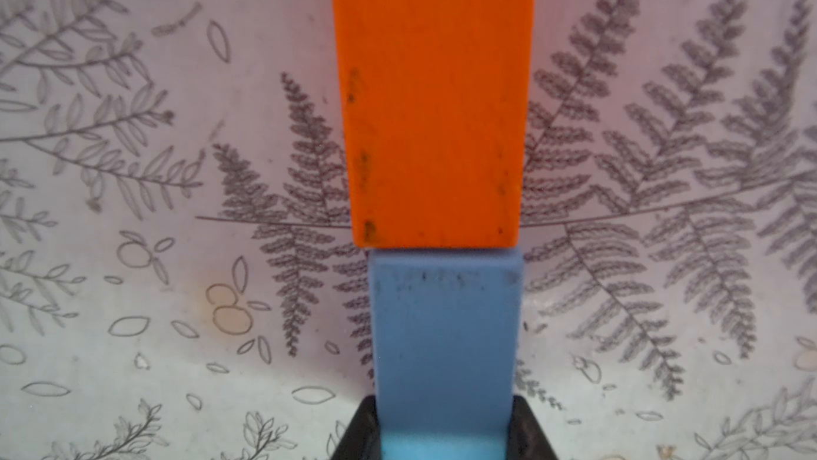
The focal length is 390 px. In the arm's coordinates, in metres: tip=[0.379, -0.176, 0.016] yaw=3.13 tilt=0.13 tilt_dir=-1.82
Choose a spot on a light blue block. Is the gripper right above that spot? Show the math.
Light blue block: at (443, 341)
Where the gripper would land: (447, 410)
Gap right in the image ≈ -0.001 m
Gap up in the image ≈ 0.029 m
Image right, in the arm's axes = (cos(yaw), sin(yaw)) = (cos(3.13), sin(3.13)) = (-1.000, 0.012)
Image up, in the arm's axes = (-sin(yaw), cos(yaw)) = (-0.012, -1.000)
Move = gap right × image right + gap up × image up = -0.001 × (-1.000, 0.012) + 0.029 × (-0.012, -1.000) = (0.001, -0.029) m
New position = tip + move = (0.379, -0.176) + (0.001, -0.029) = (0.380, -0.205) m
Distance to move = √(0.001² + (-0.029)²) = 0.029 m
Lined up (within 0.02 m)? 0.029 ≥ 0.02, so no
